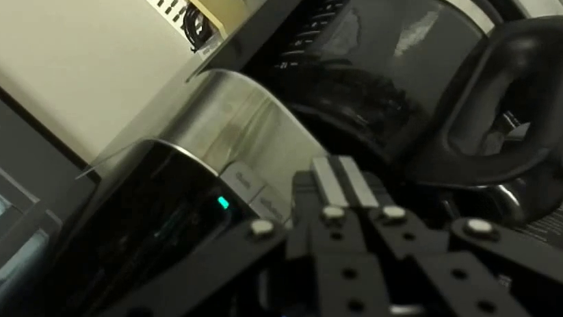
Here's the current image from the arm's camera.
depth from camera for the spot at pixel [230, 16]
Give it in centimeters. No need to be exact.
Roughly 57 centimeters from the viewpoint.
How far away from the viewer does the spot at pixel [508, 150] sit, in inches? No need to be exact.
Somewhere near 9 inches.
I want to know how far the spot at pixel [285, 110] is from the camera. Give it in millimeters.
Roughly 209 millimeters from the viewpoint.
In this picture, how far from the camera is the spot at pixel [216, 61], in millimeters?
The spot at pixel [216, 61] sits about 290 millimeters away.
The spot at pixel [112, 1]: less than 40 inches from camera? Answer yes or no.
Yes.
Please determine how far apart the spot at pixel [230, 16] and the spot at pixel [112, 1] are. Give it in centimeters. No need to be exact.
Around 14 centimeters, point to point.
